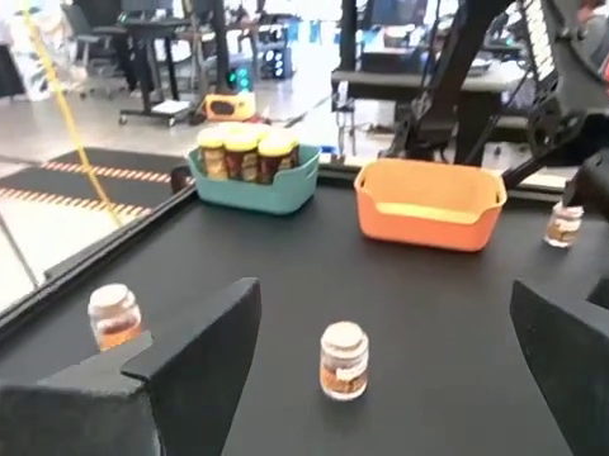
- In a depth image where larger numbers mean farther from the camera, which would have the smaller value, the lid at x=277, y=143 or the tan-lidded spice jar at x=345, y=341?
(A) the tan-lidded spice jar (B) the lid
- A
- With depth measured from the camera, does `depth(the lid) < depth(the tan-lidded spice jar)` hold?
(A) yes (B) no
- B
